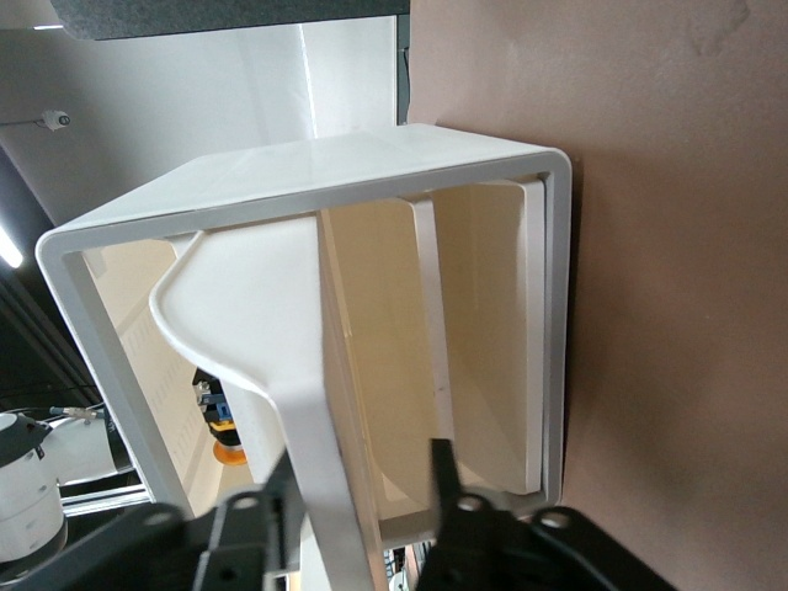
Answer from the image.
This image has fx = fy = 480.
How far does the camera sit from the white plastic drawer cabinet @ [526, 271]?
Around 0.308 meters.
